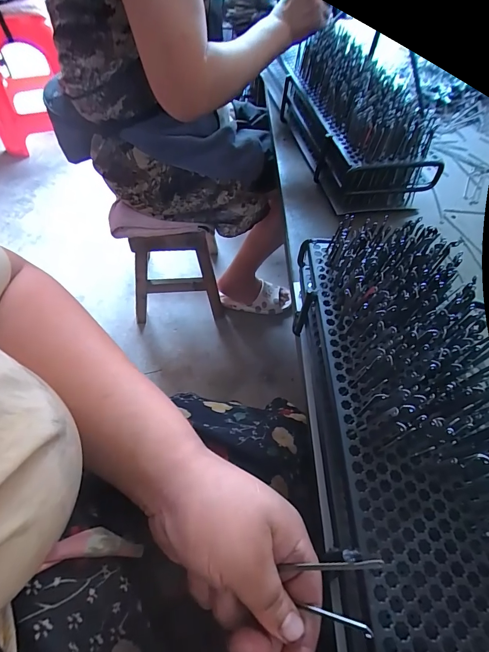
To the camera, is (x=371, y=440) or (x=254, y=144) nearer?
(x=371, y=440)

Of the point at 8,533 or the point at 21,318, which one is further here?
the point at 21,318

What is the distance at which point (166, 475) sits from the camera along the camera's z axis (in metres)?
0.21

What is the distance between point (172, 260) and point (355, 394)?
0.96 metres

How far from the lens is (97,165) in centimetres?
66.2

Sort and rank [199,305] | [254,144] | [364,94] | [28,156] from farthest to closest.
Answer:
1. [28,156]
2. [199,305]
3. [254,144]
4. [364,94]

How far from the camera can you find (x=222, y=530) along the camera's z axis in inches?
7.33

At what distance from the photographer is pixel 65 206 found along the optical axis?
1.36 m

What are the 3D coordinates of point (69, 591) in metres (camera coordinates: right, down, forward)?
(-0.097, 0.146, 0.190)

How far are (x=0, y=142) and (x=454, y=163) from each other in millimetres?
1610

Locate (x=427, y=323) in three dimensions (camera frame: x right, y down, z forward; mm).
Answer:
(147, -2, 278)

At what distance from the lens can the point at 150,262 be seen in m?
1.15

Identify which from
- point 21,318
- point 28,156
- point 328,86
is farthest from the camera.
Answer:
point 28,156

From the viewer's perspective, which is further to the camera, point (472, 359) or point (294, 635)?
point (472, 359)

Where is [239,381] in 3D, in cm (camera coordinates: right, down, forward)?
(-1.4, 15.3, 95.0)

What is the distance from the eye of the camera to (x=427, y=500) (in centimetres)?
24.0

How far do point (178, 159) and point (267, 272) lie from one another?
21.00 inches

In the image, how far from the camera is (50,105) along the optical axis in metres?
0.64

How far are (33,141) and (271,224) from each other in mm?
1076

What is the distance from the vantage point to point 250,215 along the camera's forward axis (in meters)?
0.80

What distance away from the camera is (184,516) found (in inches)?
7.59

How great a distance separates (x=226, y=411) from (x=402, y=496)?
252 mm

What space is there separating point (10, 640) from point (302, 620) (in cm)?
14.9
